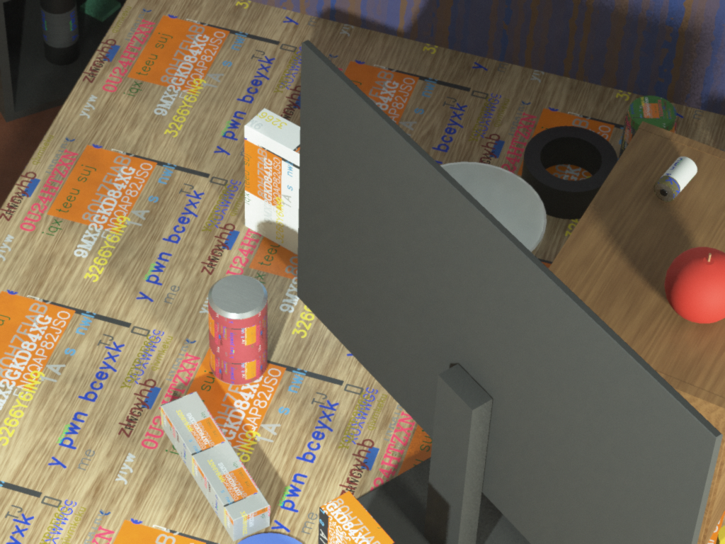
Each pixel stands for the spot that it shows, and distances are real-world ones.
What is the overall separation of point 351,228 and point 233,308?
23.8cm

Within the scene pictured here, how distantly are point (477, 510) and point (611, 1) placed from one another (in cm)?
78.5

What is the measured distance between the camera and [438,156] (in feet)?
9.47

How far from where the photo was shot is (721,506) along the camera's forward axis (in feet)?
8.15

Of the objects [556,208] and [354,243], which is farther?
[556,208]

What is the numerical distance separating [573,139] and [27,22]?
1.45 metres

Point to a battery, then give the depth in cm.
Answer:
(675, 178), 248.7 cm

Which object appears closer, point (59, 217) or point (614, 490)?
point (614, 490)

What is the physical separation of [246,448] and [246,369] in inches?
3.73

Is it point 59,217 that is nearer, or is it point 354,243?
point 354,243

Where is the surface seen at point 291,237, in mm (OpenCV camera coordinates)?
(-85, -41, 2752)

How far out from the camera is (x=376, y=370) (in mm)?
2463

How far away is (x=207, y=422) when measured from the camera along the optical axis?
2.54 metres

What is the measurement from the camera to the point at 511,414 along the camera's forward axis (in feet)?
7.37

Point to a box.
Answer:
[272,178]

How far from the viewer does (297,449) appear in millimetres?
2567

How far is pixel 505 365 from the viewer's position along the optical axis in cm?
221.2

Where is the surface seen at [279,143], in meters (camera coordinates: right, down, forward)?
(-0.096, -0.148, 2.653)

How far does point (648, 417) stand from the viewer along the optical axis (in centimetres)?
203.2
